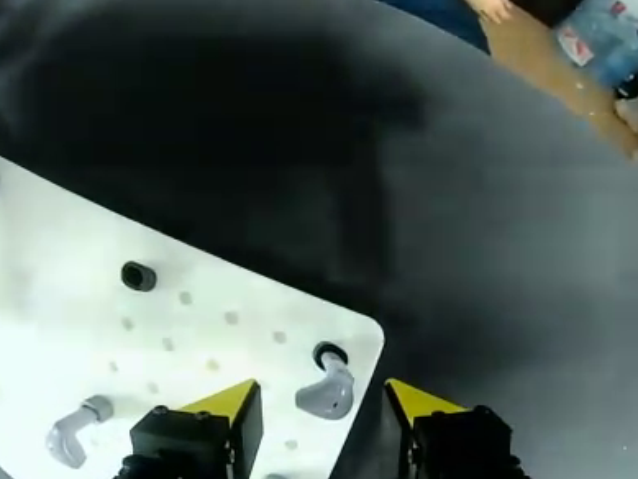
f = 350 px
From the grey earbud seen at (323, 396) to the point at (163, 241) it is 8.7 centimetres.
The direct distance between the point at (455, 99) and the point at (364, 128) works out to 6.0 centimetres.
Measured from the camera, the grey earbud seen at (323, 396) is 9.6 centimetres away.
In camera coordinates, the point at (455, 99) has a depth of 17.2 centimetres.
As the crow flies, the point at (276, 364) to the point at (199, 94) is 13.2 centimetres.
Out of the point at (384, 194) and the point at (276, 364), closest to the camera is the point at (276, 364).
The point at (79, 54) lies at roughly 15.6 centimetres from the camera.
